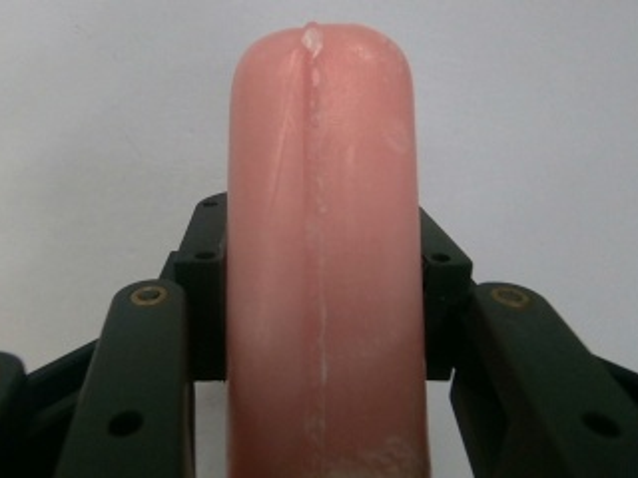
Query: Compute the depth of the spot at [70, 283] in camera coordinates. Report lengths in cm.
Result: I'd say 13.0cm.
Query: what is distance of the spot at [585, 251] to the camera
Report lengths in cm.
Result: 16.4cm or so.
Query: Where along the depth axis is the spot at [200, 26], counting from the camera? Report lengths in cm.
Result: I'd estimate 15.5cm.
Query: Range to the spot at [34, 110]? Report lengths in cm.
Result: About 13.8cm from the camera.
